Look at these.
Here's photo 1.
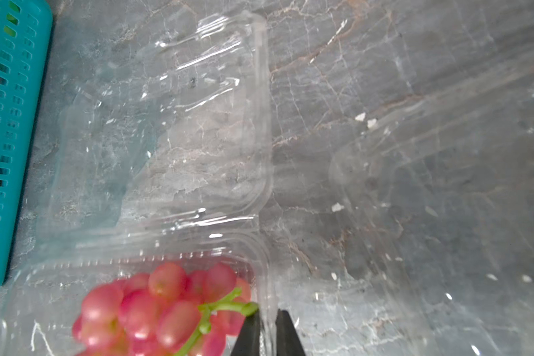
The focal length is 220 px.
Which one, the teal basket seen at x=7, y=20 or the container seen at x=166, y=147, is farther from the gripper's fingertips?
teal basket
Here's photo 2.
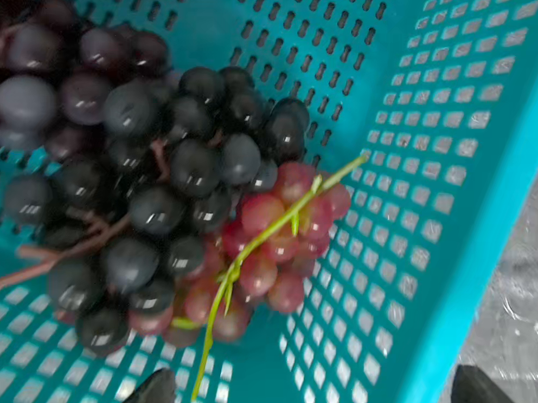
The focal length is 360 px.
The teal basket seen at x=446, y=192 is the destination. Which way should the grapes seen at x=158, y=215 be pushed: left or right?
right
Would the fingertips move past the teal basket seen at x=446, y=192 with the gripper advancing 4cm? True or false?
false
